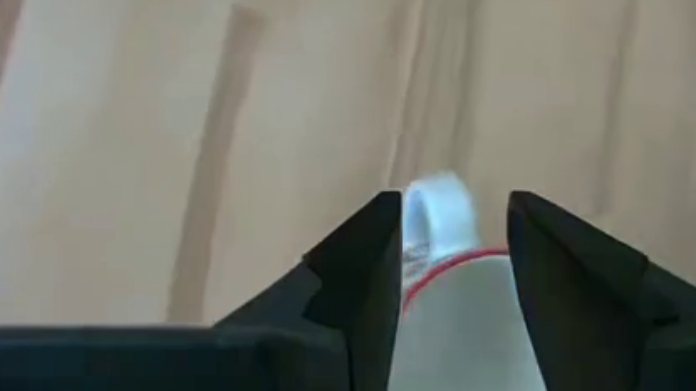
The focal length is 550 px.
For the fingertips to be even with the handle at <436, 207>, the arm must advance 0.145 m.
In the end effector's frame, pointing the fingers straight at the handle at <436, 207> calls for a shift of 0.004 m right and 0.078 m down.
